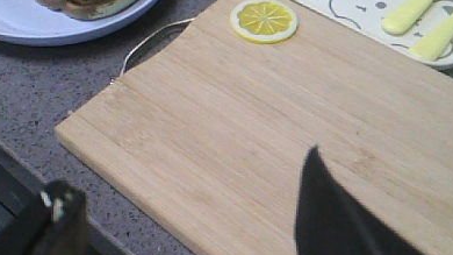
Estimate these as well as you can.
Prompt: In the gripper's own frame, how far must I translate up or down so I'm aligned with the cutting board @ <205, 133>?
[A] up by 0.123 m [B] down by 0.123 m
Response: [B]

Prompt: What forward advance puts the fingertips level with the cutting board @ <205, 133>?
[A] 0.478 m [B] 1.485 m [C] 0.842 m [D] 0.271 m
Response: [D]

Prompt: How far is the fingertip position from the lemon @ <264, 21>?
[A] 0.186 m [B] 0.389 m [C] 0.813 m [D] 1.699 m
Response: [B]

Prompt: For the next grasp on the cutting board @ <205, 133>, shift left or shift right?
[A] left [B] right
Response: [B]

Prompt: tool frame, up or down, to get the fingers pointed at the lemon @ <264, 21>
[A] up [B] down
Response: [B]

